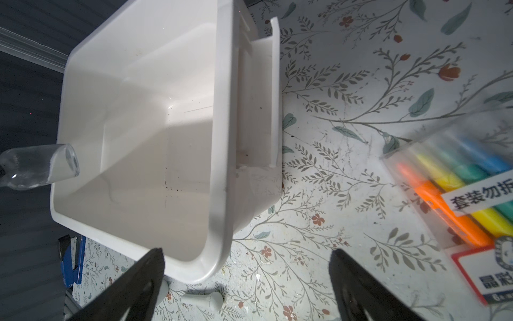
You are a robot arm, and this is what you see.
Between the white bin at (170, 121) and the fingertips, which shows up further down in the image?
the fingertips
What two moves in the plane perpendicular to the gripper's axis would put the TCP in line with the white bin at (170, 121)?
left: 17.0 centimetres, down: 3.0 centimetres
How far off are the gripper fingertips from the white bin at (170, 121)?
about 38.1 centimetres
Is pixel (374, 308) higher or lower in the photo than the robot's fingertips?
lower
